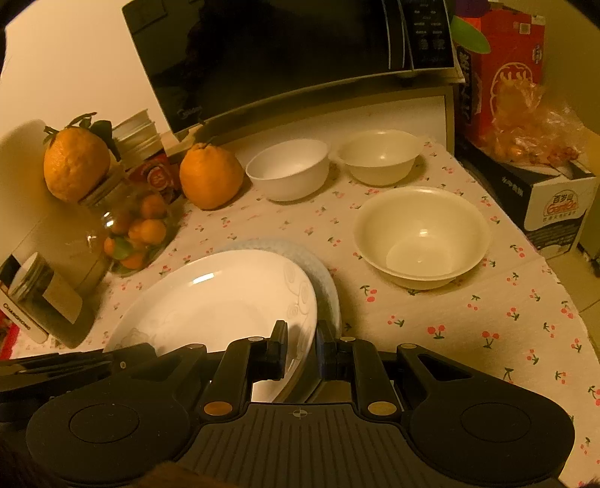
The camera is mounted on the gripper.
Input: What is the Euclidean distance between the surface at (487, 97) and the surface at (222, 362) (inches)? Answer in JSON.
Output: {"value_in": 26.1}
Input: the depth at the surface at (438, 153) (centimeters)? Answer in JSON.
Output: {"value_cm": 35.1}
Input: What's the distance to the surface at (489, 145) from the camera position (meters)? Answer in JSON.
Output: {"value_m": 0.466}
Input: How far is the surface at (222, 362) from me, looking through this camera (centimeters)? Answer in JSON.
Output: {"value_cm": 7.8}
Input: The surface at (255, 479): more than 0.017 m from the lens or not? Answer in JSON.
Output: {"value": true}
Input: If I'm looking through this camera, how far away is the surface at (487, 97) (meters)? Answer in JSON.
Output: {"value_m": 0.425}
